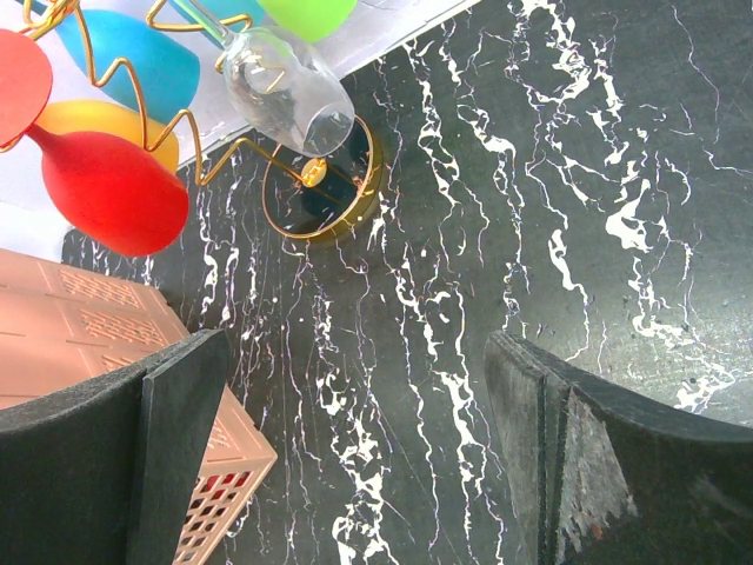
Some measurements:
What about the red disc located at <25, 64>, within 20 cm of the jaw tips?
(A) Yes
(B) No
(B) No
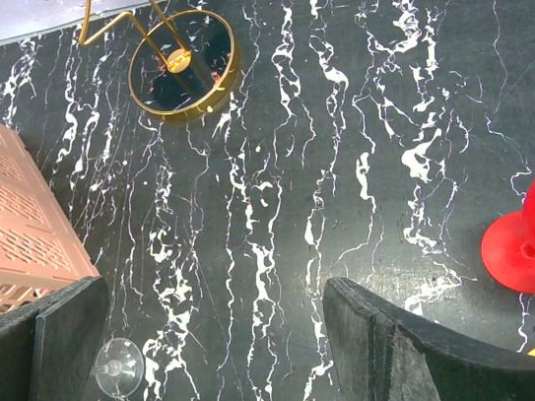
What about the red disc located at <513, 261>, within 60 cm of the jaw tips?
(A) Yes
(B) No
(A) Yes
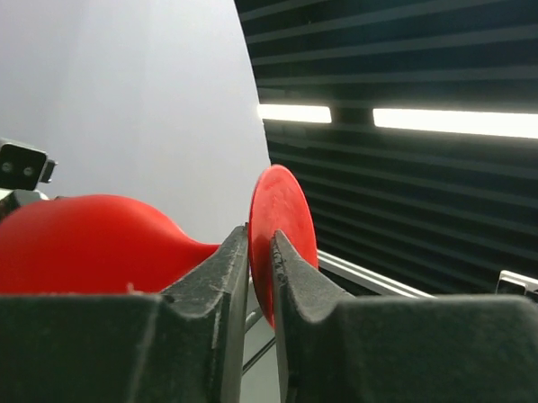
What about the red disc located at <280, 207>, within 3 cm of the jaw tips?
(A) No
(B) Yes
(B) Yes
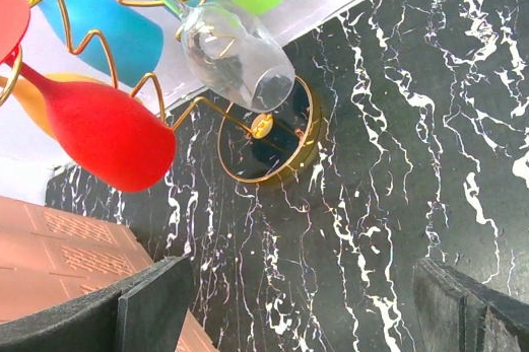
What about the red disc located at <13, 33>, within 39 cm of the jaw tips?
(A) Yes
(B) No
(A) Yes
